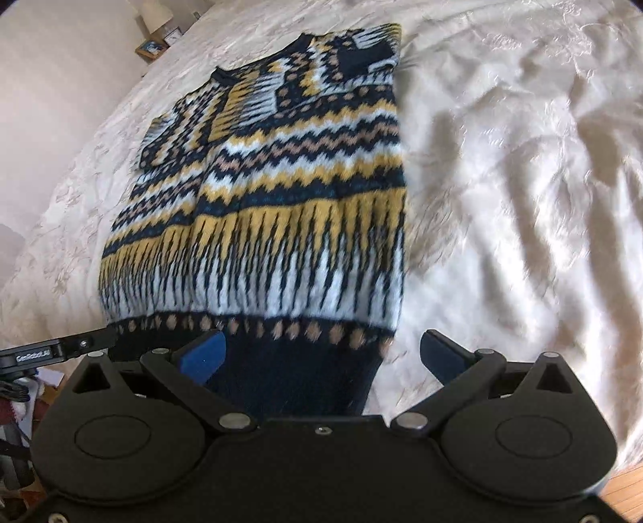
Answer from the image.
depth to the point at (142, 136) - 0.47 m
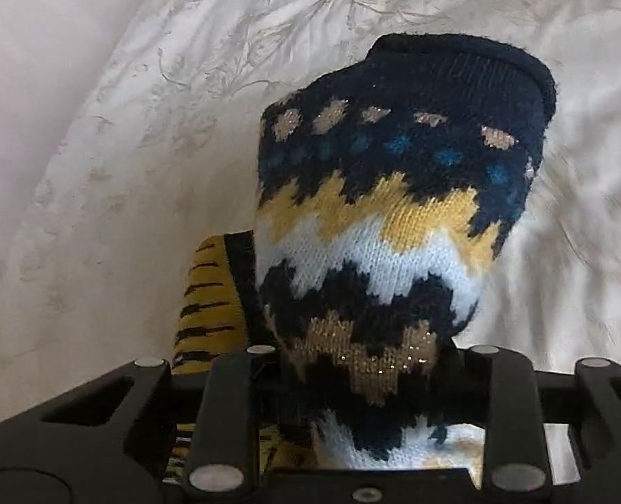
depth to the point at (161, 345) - 0.44 m
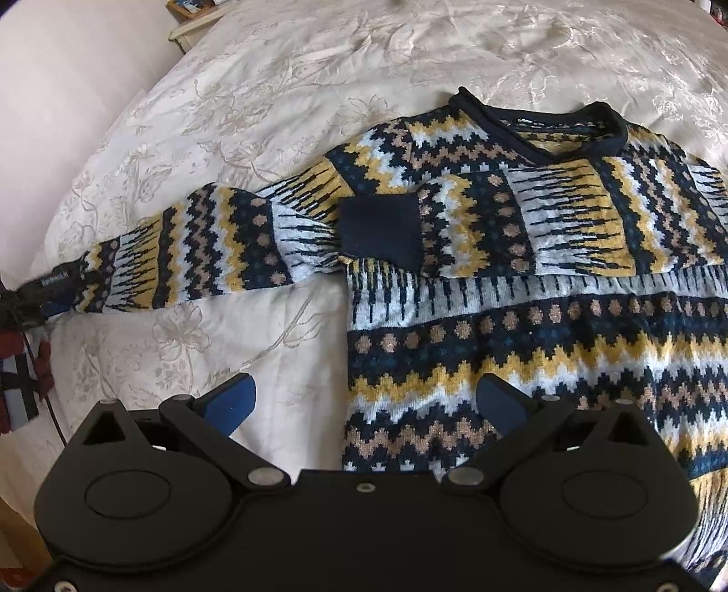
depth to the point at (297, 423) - 0.21 m
